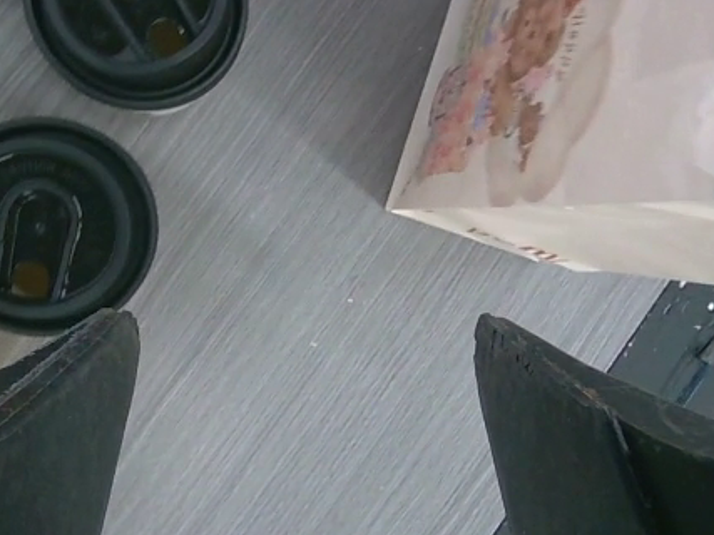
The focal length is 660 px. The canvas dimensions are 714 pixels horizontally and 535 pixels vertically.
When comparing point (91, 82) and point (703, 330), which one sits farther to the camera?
point (703, 330)

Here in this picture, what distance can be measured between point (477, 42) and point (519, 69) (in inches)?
3.22

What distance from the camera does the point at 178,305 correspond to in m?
0.379

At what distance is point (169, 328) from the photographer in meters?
0.378

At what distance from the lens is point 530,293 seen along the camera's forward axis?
1.424 ft

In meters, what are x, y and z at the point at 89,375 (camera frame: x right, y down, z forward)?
(-0.047, 0.019, 0.114)

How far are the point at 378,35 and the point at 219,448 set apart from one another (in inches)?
10.50

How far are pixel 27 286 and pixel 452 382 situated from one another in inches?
10.48

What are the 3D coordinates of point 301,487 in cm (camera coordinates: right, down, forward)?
(-3.4, 13.5, 40.6)

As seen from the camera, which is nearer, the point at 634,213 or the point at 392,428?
the point at 634,213

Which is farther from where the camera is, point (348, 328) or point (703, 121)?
point (348, 328)

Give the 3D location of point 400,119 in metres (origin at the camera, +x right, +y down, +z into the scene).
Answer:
(0.026, -0.091, 0.404)

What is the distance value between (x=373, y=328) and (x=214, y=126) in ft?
0.509

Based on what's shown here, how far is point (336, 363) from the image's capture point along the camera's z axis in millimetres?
405

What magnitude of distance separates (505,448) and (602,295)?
347 mm

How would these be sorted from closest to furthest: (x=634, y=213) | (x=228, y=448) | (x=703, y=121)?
(x=703, y=121), (x=634, y=213), (x=228, y=448)

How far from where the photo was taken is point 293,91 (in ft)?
1.265

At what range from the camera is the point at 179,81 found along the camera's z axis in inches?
10.38

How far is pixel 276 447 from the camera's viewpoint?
1.312ft

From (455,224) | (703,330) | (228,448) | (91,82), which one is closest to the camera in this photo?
(91,82)

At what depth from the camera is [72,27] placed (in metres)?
0.243

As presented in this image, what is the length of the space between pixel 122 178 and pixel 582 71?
175 mm

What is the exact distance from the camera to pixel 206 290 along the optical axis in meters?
0.382
